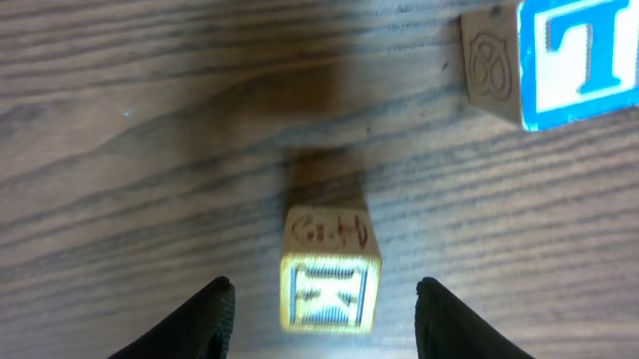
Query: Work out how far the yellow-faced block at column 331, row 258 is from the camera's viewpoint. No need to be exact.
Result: 9 centimetres
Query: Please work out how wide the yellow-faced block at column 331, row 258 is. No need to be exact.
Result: 3 centimetres
